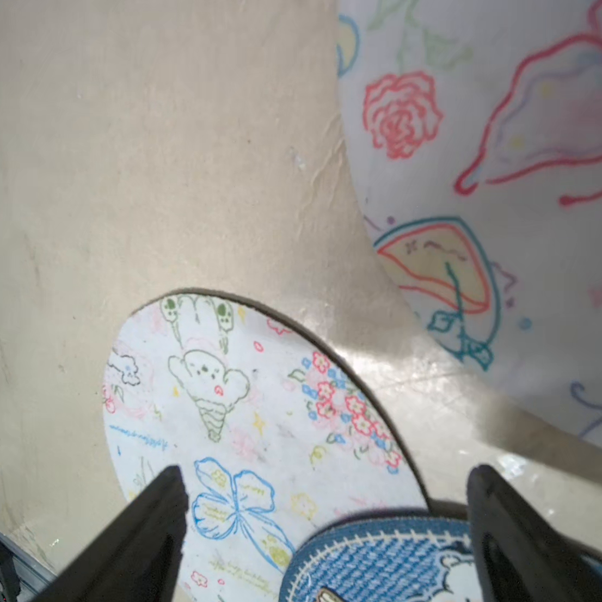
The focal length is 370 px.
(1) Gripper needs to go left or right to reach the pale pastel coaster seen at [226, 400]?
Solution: Left
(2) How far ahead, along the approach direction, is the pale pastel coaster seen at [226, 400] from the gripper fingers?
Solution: 0.052 m
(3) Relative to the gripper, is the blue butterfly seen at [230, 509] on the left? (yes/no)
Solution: Yes
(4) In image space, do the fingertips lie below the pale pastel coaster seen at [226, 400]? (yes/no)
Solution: Yes
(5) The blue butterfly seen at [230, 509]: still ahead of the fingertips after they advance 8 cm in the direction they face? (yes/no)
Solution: No
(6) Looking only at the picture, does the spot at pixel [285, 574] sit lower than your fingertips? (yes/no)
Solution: Yes
